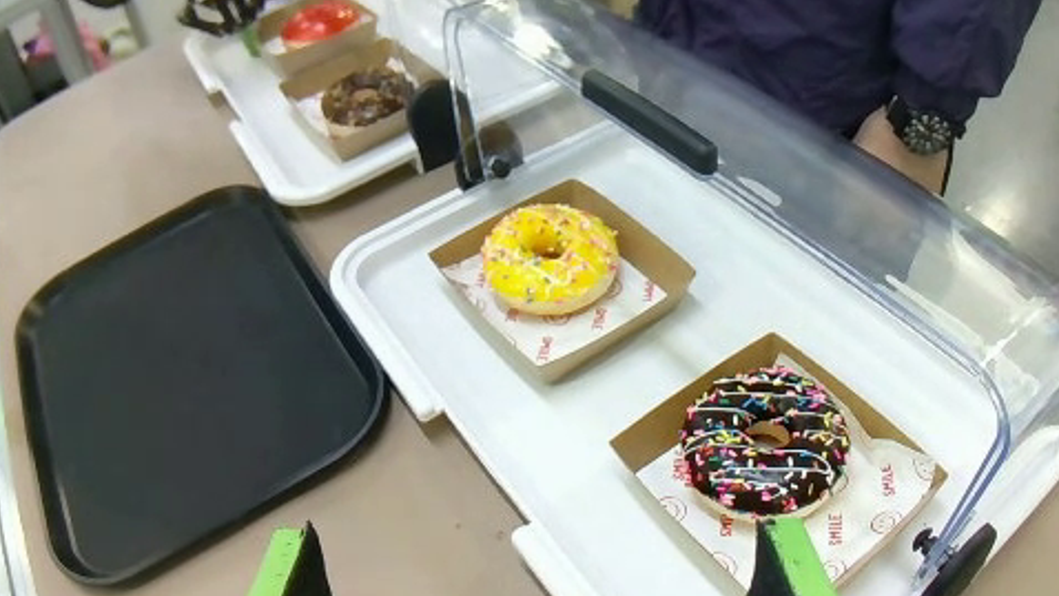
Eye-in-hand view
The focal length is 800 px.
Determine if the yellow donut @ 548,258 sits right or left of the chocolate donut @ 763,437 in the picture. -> left
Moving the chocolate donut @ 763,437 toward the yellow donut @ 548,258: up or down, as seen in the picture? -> up
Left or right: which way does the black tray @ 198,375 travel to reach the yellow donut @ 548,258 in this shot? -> right
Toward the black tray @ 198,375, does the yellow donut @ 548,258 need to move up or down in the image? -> down
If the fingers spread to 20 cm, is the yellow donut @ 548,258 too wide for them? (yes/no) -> no
